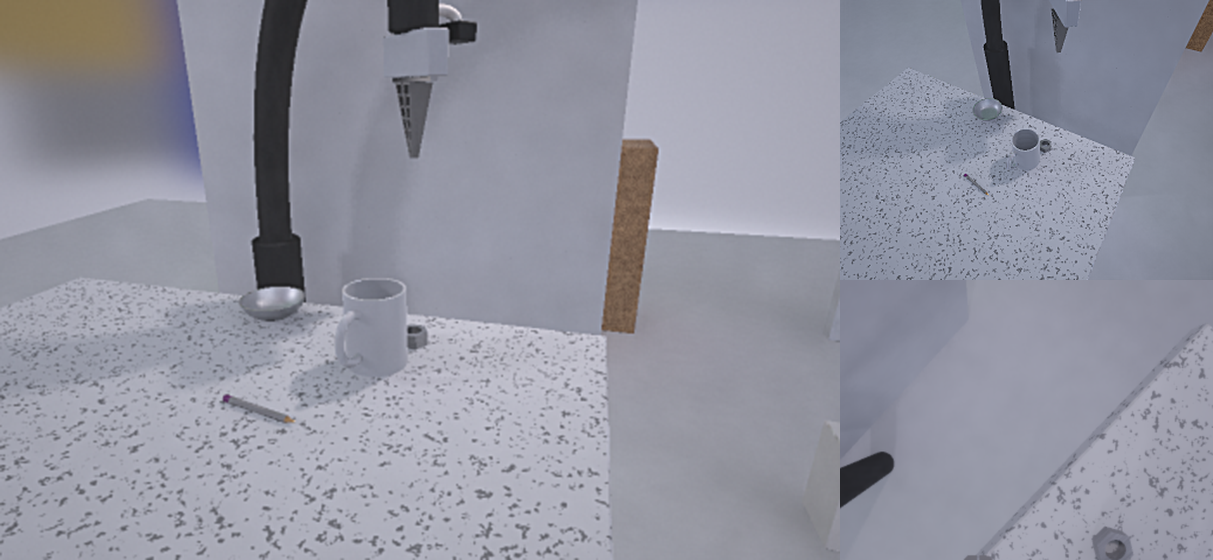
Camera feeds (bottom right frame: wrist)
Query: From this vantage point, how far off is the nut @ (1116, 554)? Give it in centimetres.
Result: Close to 35.4 cm.
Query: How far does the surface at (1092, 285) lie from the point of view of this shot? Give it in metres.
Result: Roughly 1.322 m.
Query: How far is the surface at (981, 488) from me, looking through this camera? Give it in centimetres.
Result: The depth is 127.8 cm.
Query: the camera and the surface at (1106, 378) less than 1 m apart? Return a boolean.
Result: false
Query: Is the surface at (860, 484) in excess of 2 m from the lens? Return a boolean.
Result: false
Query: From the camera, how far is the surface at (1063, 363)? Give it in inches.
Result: About 51.7 in.
